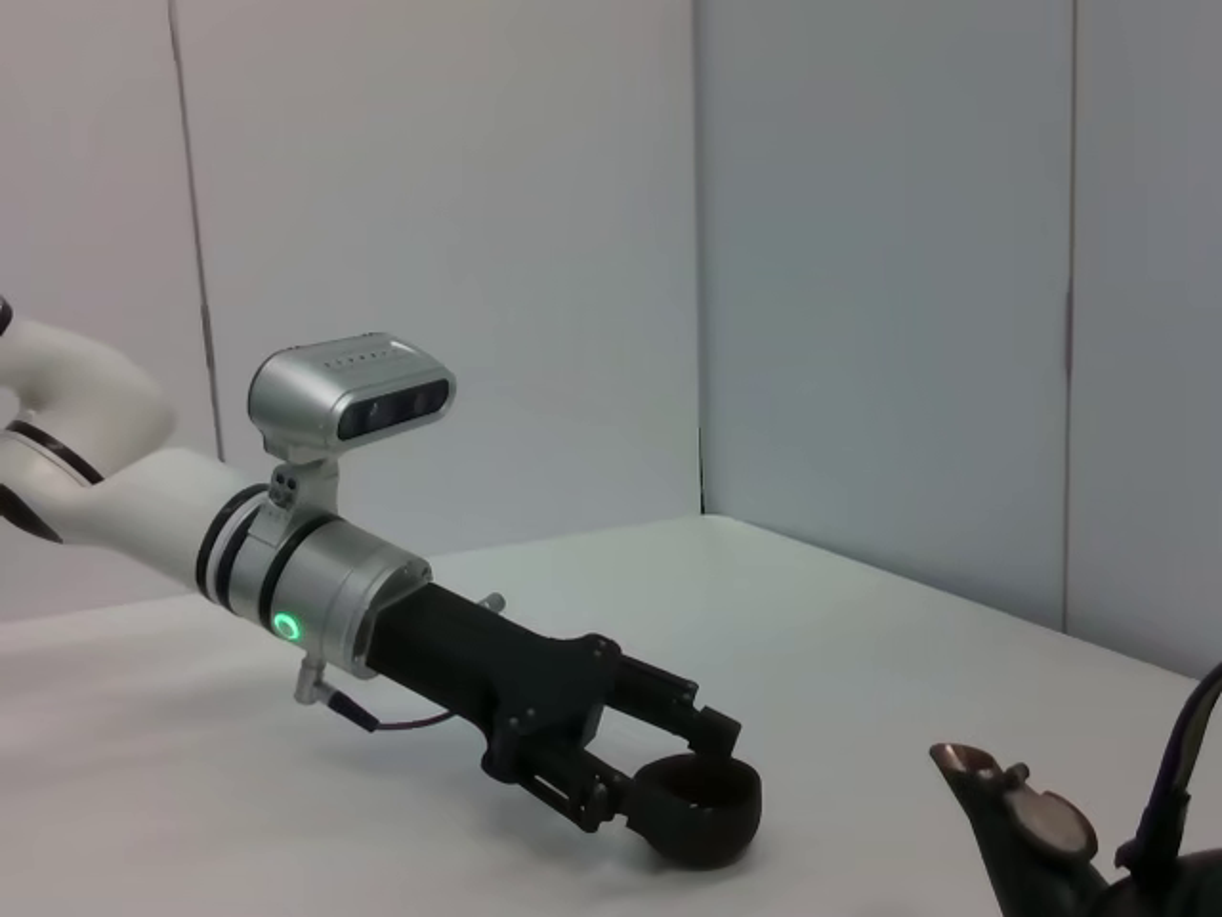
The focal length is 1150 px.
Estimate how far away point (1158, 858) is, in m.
0.27
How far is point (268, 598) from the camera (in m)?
0.48
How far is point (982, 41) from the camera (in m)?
0.70
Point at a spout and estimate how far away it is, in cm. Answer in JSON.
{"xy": [1037, 845], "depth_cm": 28.8}
